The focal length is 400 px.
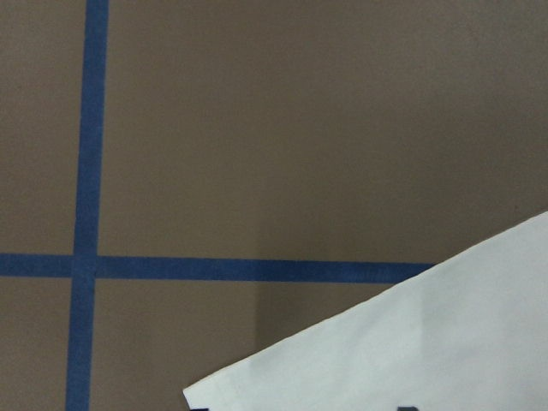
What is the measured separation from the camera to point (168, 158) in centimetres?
17.9

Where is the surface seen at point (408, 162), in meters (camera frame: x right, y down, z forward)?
(0.064, -0.022, 0.191)

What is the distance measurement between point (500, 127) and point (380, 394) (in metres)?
0.141

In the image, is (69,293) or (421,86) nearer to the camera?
(69,293)

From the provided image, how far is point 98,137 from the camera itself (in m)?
0.176

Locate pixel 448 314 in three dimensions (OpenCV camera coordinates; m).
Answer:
(0.083, 0.051, 0.189)

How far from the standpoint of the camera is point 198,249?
0.179 metres

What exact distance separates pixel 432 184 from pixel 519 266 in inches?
2.34

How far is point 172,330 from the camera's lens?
176 millimetres

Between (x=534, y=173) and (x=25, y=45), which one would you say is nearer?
(x=25, y=45)

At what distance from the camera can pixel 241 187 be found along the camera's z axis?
0.597 feet

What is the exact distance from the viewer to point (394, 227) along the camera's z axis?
7.42 inches

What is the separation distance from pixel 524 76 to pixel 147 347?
223mm

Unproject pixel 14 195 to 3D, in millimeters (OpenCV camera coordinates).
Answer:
(-112, -5, 171)

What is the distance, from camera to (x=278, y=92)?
0.186 m

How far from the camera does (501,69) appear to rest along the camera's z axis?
0.198 meters

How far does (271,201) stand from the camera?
183mm

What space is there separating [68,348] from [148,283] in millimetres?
43

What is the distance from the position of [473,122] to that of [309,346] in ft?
0.439

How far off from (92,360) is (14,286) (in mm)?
46

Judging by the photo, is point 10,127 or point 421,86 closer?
point 10,127
